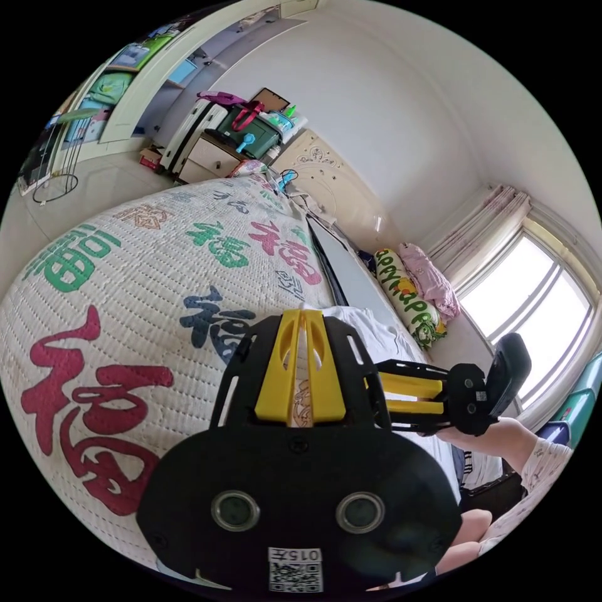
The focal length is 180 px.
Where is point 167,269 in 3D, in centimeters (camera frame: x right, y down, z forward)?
(-21.1, -5.8, 22.5)

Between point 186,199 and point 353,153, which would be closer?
point 186,199

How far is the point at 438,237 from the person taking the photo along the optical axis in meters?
2.645

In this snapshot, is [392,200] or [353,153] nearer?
[353,153]

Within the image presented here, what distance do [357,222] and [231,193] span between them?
2547 millimetres

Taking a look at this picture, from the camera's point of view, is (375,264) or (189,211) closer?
(189,211)

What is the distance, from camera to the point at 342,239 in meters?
2.396

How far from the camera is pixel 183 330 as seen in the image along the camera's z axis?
19.5 cm

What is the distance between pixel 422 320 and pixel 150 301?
221.4cm

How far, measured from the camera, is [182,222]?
312 millimetres

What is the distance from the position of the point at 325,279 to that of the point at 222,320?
52.8 centimetres

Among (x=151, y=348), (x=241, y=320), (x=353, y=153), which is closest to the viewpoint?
(x=151, y=348)

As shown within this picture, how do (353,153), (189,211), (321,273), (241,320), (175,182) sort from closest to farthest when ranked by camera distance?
(241,320)
(189,211)
(321,273)
(175,182)
(353,153)

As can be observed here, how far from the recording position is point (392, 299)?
2.155 meters

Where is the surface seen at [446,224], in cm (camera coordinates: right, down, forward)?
(285.9, -163.1, 257.5)

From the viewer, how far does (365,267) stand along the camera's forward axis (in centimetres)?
237.4

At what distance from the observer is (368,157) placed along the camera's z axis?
2041mm

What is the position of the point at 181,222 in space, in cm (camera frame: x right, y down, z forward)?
(-27.1, -18.9, 31.1)

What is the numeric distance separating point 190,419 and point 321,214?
2.390 metres

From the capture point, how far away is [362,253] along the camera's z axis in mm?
2764

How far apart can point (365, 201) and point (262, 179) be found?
75.46 inches

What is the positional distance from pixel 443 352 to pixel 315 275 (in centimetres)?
255.7

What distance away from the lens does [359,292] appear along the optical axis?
2.866 ft
